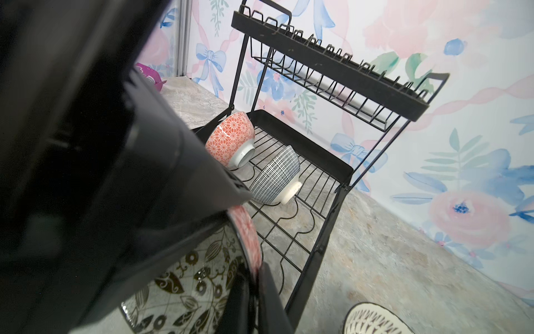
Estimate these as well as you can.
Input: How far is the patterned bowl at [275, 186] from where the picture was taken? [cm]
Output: From the lens, the patterned bowl at [275, 186] is about 29.6 centimeters away.
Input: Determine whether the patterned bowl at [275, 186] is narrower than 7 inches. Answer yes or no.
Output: yes
